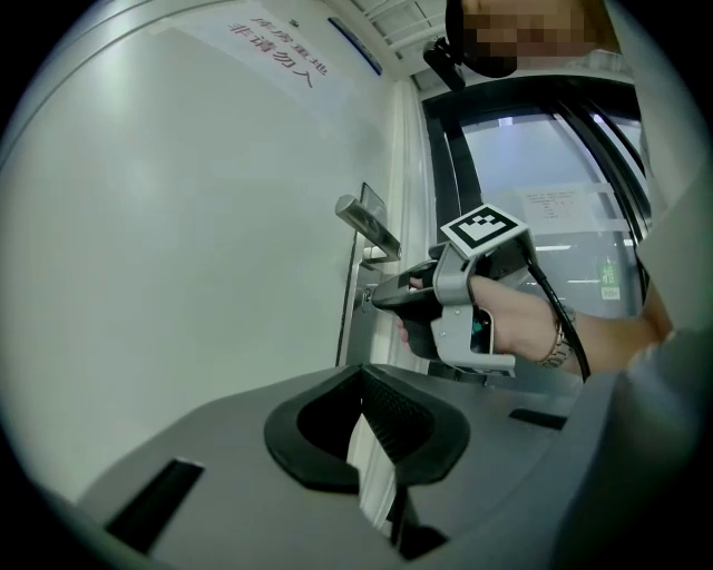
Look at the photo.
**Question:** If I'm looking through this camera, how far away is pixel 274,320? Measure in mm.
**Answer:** Approximately 158 mm

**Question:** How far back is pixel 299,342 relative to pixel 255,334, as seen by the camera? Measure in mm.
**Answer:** Approximately 37 mm

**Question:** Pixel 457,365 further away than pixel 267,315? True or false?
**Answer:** False

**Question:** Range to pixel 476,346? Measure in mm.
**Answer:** Approximately 114 mm

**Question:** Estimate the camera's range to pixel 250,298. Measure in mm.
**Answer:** Approximately 140 mm

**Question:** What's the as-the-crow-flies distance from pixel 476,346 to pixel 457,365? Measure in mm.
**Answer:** Approximately 22 mm

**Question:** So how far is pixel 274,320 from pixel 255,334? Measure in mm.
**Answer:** Approximately 24 mm

